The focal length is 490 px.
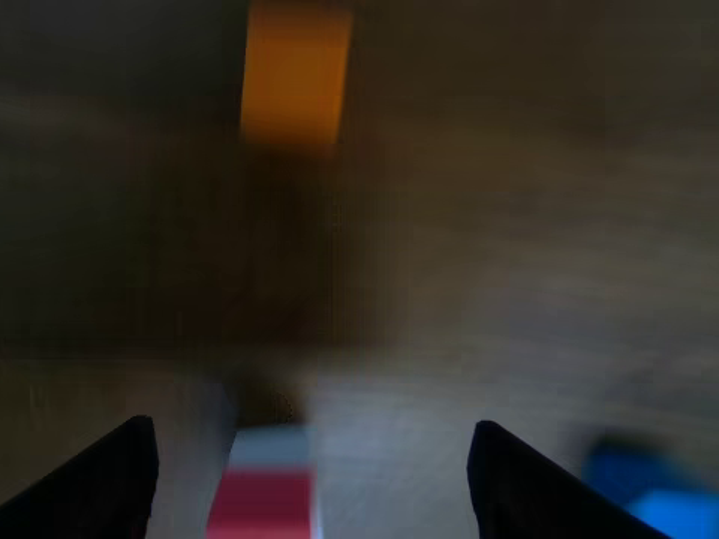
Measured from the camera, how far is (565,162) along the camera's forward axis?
16.4 cm

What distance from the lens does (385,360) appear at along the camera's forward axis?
16.4 centimetres

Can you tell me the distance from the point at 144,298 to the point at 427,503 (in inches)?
4.70

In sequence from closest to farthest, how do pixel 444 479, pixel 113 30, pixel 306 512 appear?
pixel 306 512 → pixel 113 30 → pixel 444 479

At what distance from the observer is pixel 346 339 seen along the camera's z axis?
0.162m

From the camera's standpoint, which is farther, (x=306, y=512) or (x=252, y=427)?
(x=252, y=427)

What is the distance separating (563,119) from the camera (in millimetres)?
163

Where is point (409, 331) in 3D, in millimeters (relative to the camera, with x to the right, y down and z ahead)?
(16, 21, 164)

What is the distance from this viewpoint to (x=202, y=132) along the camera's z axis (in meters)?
0.150

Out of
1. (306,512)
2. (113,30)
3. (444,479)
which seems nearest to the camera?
(306,512)

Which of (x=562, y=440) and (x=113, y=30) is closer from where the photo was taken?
(x=113, y=30)

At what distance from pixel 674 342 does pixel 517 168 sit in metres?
0.080

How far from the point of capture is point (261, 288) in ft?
0.513

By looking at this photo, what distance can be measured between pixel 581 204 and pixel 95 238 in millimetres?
159

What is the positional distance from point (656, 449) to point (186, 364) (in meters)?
0.164

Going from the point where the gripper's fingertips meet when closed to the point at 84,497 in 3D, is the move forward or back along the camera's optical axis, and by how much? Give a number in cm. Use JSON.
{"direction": "back", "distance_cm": 2.6}

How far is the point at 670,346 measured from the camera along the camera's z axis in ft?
0.574

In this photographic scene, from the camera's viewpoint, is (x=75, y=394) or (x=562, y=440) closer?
(x=75, y=394)

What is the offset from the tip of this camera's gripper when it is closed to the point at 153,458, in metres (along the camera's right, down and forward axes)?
(-0.033, 0.004, 0.002)

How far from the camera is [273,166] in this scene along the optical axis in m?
0.153

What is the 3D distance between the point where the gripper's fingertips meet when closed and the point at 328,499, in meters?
0.083

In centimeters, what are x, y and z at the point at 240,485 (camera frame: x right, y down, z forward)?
(-3.2, 5.9, 12.8)

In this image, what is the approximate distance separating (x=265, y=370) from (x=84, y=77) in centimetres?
11.0

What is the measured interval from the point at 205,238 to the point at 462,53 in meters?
0.101

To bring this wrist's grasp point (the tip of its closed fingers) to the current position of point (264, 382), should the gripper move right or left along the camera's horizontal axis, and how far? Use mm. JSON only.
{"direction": "left", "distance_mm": 22}

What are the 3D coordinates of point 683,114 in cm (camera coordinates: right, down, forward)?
(10.4, -5.0, 16.8)

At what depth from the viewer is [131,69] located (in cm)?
14.5
